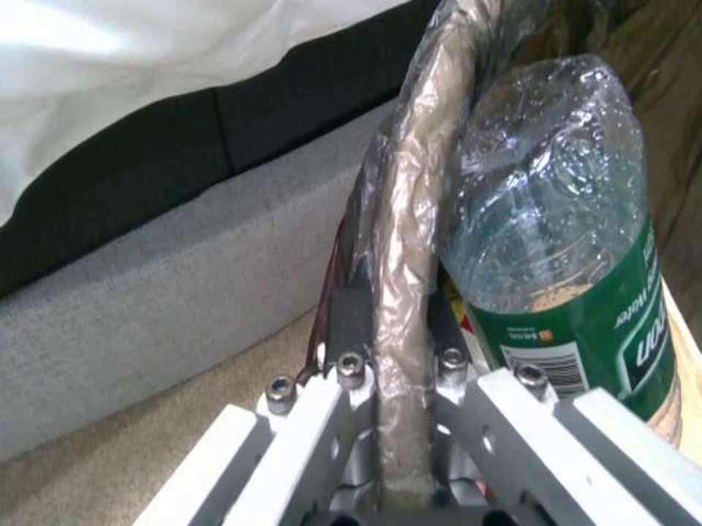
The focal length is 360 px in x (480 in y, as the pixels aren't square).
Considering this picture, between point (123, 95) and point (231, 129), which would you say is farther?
point (231, 129)

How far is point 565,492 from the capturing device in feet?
0.213

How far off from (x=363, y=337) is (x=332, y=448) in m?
0.028

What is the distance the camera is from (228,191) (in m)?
0.330

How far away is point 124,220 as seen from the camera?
0.307 m

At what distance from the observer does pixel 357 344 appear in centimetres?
10.7

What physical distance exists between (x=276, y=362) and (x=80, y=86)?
316 millimetres

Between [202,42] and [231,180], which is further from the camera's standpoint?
[231,180]

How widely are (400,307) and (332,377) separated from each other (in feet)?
0.080

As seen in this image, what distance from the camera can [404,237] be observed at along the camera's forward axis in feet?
0.343

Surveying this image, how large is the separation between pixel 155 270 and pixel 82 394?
136 millimetres

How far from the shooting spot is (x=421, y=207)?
0.344 ft

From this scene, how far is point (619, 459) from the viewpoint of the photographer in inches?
2.77

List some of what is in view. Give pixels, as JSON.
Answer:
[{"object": "green-labelled bottle", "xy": [556, 241]}]

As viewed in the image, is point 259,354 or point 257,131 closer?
point 257,131

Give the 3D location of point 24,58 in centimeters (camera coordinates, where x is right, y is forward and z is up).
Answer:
(-14.9, 16.1, 7.2)

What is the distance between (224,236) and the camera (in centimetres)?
33.8

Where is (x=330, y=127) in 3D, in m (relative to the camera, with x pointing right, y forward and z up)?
(-0.018, 0.346, 0.102)
